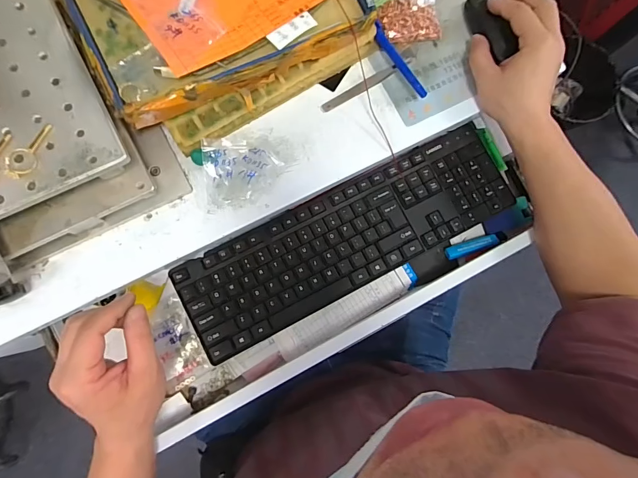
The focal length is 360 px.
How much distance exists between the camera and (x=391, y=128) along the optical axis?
0.416m

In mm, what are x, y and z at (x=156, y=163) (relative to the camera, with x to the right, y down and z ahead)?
(-171, -80, 379)

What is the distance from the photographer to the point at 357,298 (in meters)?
0.452

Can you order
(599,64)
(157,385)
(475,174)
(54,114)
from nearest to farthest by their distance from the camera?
(54,114), (157,385), (475,174), (599,64)

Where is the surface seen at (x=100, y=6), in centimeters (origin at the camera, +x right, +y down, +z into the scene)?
(-21.1, -22.4, 34.7)

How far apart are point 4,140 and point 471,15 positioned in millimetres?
495

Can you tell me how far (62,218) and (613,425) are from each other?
0.450 metres

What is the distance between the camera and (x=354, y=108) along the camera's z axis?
1.361 ft

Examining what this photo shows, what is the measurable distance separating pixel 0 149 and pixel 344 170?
30.5 centimetres

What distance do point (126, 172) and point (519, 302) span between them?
1146 mm

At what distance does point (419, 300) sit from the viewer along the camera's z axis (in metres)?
0.439

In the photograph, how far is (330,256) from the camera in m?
0.435

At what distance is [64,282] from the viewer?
36.1 centimetres

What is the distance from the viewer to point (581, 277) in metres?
0.403

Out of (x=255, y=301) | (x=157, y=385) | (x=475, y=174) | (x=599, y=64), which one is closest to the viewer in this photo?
(x=157, y=385)

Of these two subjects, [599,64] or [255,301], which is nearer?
[255,301]

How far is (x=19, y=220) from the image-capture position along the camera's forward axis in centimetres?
31.9

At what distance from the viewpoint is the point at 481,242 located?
47.3 centimetres

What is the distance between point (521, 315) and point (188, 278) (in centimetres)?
107.3

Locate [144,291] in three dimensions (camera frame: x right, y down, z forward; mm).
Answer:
(-211, 64, 435)

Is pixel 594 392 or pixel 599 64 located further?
pixel 599 64

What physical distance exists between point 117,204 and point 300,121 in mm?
207

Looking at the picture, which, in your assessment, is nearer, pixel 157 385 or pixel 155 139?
pixel 157 385
